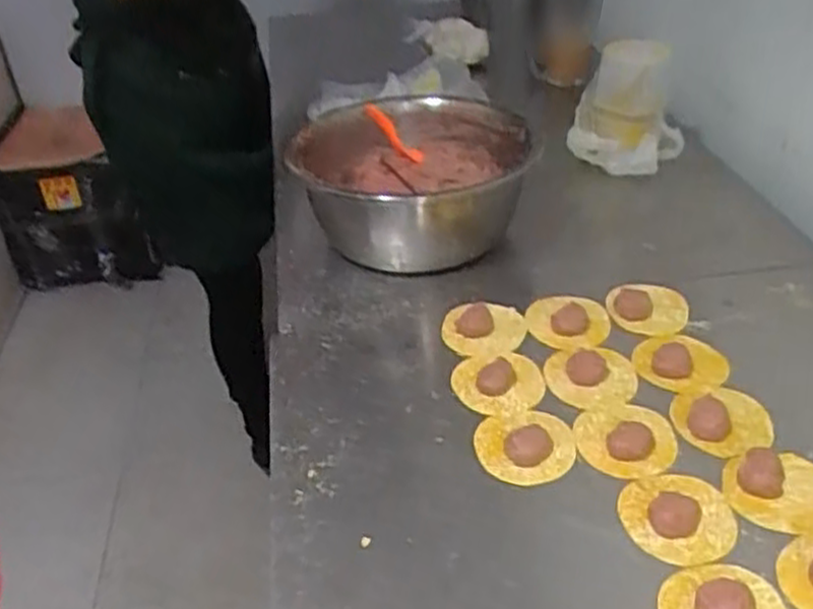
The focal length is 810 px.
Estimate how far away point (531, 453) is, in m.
0.67
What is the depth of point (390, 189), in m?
0.91
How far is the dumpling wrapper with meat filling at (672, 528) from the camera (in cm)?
60.7
